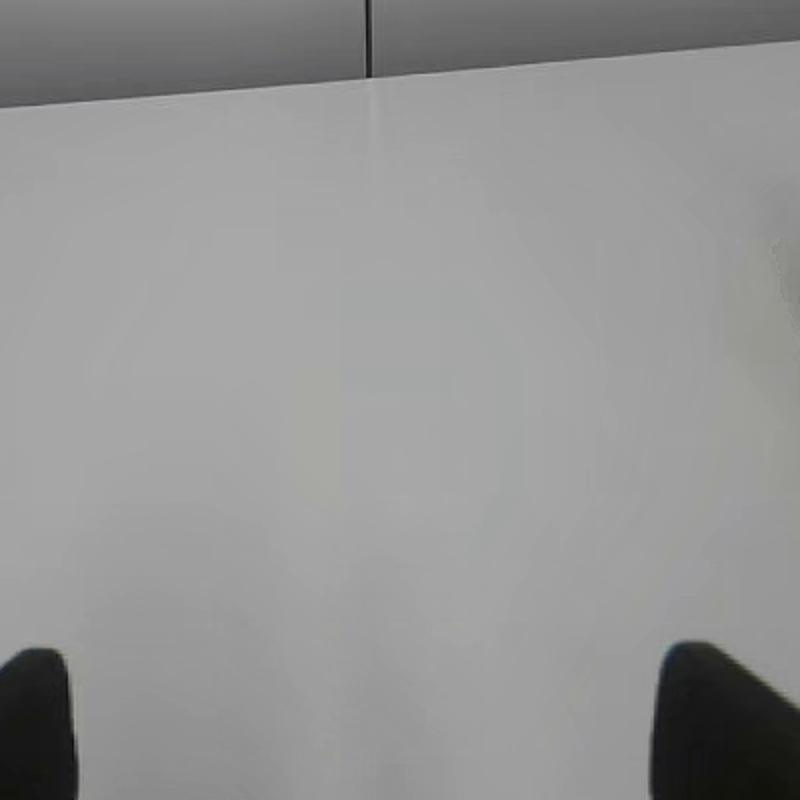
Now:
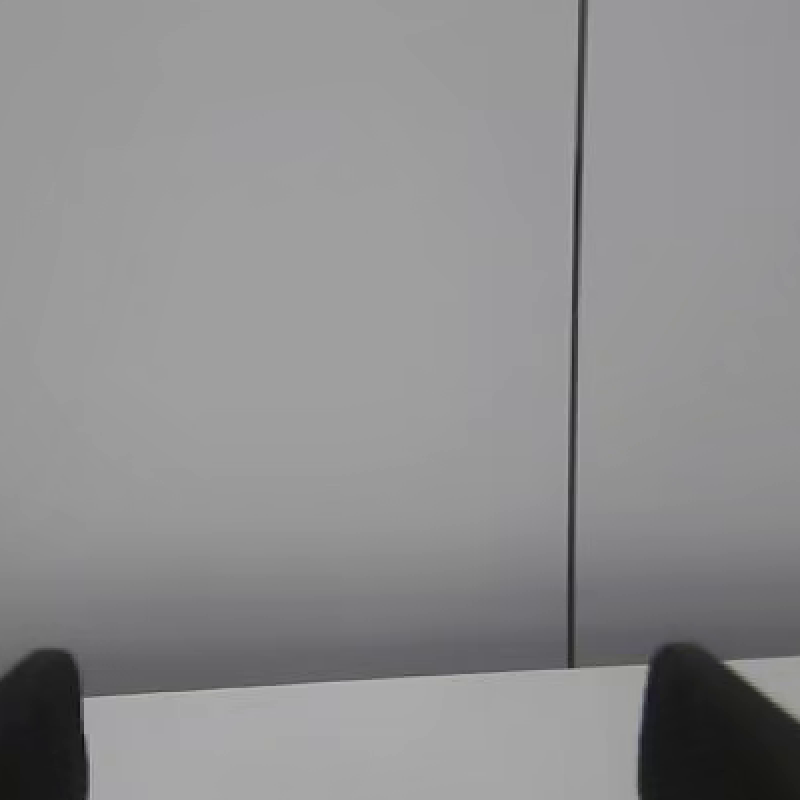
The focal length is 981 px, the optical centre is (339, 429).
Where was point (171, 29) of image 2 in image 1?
out of view
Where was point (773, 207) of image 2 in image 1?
out of view
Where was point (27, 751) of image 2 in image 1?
on the gripper
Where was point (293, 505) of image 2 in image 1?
out of view
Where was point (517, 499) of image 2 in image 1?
out of view
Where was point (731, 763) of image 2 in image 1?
on the gripper
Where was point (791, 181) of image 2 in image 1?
out of view
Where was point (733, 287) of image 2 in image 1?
out of view
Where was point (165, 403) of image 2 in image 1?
out of view
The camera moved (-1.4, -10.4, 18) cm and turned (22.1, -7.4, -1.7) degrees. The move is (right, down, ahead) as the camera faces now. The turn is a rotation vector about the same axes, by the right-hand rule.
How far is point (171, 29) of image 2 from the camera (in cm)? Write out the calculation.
In image 1: out of view, so can't triangulate
Depth by eye ≈ 53.4 cm
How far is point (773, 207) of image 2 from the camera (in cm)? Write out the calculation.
In image 1: out of view, so can't triangulate
Depth by eye ≈ 55.4 cm
